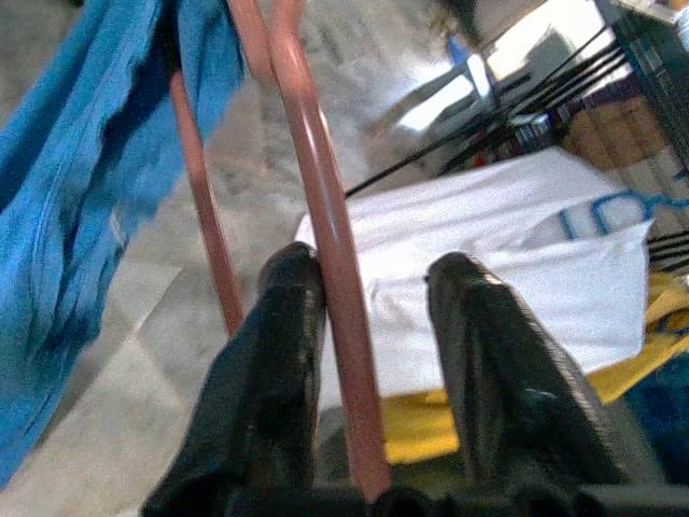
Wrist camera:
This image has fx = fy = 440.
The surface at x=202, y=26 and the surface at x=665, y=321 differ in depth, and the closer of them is the surface at x=202, y=26.
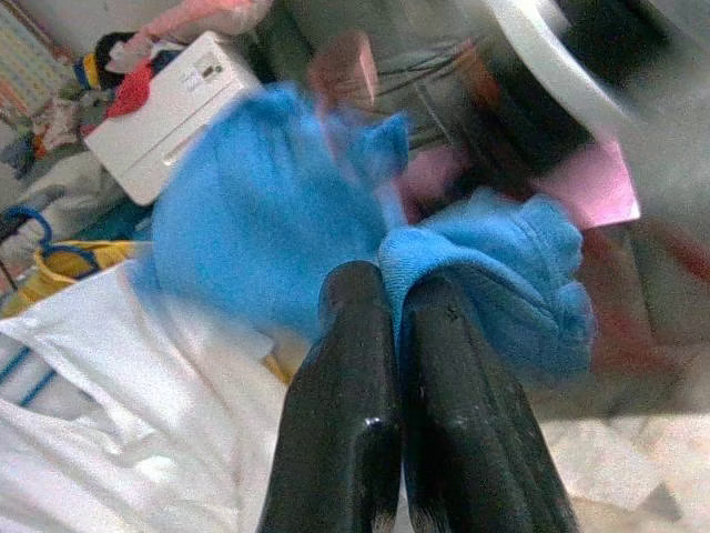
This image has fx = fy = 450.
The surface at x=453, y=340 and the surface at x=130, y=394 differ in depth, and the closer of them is the surface at x=453, y=340.
